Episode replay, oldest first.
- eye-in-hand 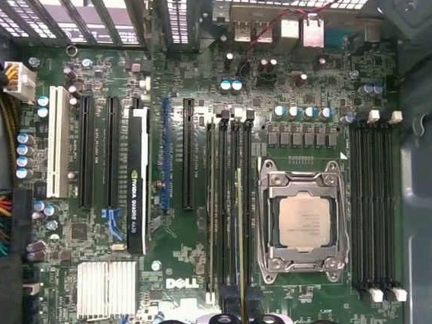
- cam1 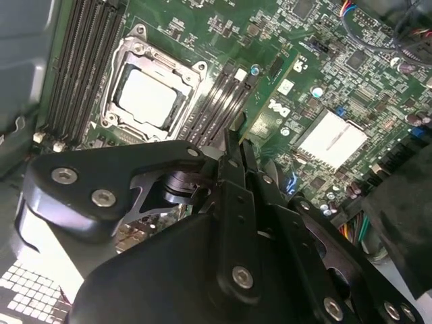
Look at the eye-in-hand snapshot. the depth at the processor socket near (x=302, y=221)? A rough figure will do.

25cm

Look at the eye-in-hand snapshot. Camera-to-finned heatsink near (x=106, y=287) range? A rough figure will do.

23cm

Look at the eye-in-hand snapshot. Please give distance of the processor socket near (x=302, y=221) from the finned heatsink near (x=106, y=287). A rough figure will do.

16cm

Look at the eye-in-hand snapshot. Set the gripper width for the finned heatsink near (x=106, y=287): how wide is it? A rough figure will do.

4cm

